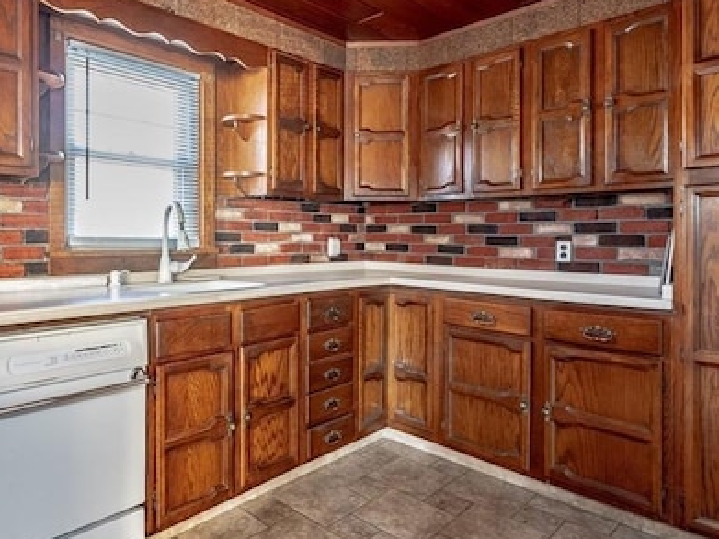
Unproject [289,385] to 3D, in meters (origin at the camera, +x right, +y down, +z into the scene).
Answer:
(-0.34, 0.54, 2.43)

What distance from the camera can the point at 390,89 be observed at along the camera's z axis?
3228 mm

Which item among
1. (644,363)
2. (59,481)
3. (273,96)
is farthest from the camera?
(273,96)

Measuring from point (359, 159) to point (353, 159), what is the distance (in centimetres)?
3

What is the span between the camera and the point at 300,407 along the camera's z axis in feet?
8.21

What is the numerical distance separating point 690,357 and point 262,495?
1838 millimetres

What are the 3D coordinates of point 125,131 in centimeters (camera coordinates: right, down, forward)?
(-114, -67, 234)

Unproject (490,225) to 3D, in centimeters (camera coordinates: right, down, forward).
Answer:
(75, -27, 327)

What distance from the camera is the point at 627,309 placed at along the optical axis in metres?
2.32

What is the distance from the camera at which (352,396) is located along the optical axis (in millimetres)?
2836

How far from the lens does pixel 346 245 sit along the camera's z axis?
3.64m

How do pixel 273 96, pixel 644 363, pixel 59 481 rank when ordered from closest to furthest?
pixel 59 481
pixel 644 363
pixel 273 96

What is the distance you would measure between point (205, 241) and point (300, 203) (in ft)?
2.59

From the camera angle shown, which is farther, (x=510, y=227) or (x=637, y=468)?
(x=510, y=227)

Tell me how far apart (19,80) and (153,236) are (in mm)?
982

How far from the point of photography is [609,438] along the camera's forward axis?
239cm

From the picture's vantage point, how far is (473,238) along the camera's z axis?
10.9ft

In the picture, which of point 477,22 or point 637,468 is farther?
point 477,22

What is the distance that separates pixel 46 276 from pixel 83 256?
19cm

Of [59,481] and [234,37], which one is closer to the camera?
[59,481]

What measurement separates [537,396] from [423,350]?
60cm

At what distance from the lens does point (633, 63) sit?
2.56 metres

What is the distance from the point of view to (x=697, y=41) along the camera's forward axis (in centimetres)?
217
